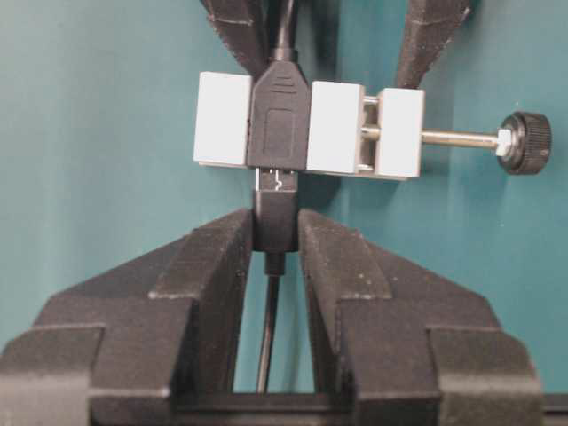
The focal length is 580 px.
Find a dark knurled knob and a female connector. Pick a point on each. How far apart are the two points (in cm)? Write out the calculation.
Dark knurled knob: at (525, 143), depth ≈ 14.6 cm
Female connector: at (306, 124), depth ≈ 15.2 cm
Offset in the image plane ≈ 5.6 cm
Depth offset = 15.2 - 14.6 = 0.6 cm
Distance = √(offset in the image plane² + depth offset²) = √(5.6² + 0.6²) = 5.6 cm
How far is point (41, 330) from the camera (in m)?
0.07
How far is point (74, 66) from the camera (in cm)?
17.8
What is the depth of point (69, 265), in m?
0.18
